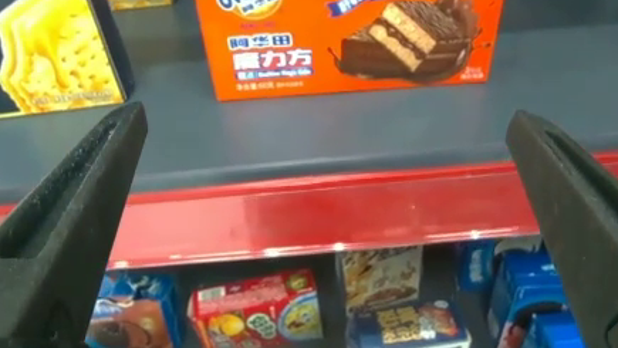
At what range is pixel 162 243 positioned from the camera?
24.3 cm

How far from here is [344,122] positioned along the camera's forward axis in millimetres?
269

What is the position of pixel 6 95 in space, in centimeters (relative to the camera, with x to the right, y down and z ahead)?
(-18.8, -4.8, 28.2)

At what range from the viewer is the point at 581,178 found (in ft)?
0.324

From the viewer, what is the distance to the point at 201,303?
1.618 feet

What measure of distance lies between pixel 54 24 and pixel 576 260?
0.904ft

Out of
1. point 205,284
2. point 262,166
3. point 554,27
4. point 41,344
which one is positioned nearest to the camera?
point 41,344

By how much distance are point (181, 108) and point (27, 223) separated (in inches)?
8.42

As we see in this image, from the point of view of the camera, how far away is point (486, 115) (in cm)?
27.0

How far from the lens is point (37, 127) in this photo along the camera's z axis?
282 mm

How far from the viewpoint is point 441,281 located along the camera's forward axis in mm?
589

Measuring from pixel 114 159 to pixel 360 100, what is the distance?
0.204 m

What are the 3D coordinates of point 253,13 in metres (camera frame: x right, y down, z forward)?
(-0.030, -0.089, 0.255)

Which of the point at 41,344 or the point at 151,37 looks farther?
the point at 151,37

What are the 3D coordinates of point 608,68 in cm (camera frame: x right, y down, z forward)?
(19.4, -6.8, 30.6)

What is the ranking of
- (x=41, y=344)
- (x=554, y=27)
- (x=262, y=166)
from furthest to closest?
(x=554, y=27)
(x=262, y=166)
(x=41, y=344)

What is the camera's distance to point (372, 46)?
10.70 inches

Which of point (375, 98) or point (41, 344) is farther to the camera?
point (375, 98)

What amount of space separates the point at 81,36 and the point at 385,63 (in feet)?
0.590

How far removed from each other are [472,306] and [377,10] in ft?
1.407

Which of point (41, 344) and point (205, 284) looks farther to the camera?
point (205, 284)

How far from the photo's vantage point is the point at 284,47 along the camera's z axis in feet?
0.882

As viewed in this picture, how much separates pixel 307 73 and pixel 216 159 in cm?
7.9
